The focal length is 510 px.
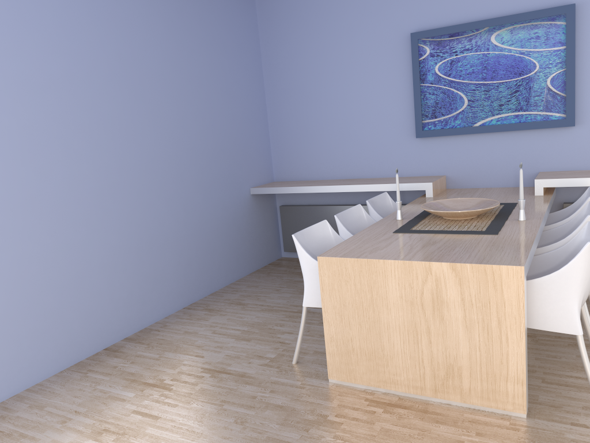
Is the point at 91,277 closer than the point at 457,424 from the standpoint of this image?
No

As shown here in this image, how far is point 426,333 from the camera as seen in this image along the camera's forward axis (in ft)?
8.14

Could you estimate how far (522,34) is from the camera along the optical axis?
4.01 m

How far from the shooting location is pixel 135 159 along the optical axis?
3827mm

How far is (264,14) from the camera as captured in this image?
16.9 ft

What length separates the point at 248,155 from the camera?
508cm

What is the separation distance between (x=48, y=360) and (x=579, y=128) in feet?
13.8

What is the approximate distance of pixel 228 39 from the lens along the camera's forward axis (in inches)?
189

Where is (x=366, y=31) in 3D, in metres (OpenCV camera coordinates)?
(0.65, -1.74, 4.68)

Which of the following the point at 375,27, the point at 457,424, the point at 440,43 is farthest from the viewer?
the point at 375,27

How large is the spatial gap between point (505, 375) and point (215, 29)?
374 centimetres

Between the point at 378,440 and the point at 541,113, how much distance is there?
9.87ft

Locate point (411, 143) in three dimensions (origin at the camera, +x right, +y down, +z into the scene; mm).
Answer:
(1066, -717, 4690)

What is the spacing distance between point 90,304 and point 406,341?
2.17 m

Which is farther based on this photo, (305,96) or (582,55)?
(305,96)

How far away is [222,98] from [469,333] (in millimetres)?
3235

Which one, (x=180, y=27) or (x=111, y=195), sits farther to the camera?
(x=180, y=27)

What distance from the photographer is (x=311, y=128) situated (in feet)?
16.9

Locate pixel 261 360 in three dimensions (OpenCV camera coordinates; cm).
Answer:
(-21, 86, 318)

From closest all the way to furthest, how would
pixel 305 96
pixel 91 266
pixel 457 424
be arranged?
pixel 457 424 < pixel 91 266 < pixel 305 96

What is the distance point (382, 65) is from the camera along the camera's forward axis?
15.3 feet

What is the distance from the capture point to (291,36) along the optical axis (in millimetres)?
5059

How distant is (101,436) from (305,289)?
1.30 metres
